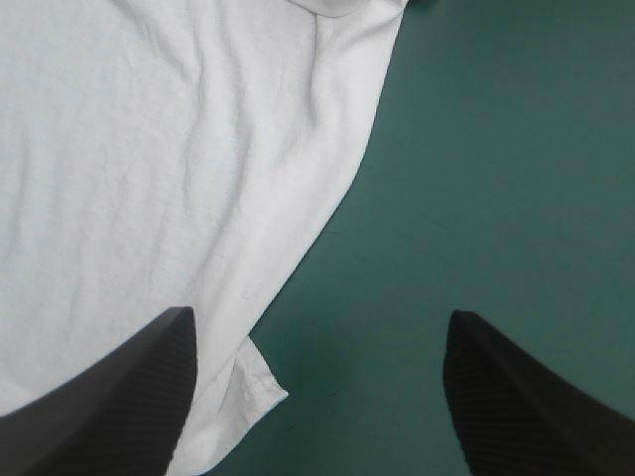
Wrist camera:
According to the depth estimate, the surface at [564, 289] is 33.3 cm from the camera.
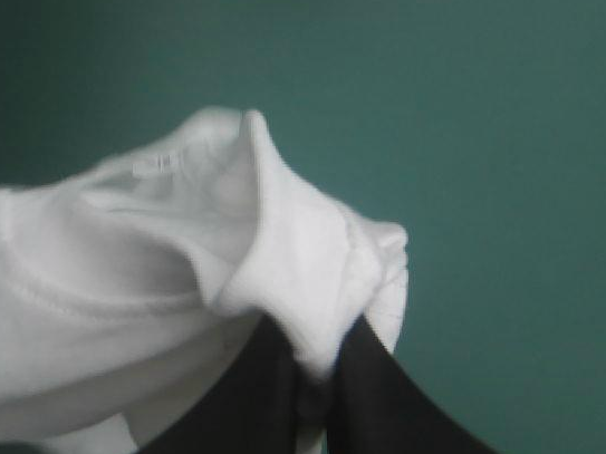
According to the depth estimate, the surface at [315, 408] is 10.3 cm from the camera.
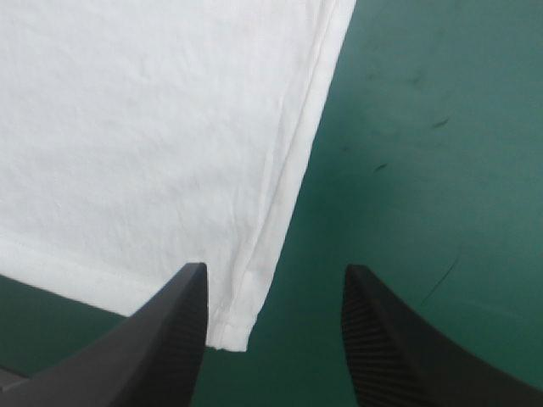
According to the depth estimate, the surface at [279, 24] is 18.7 cm from the camera.
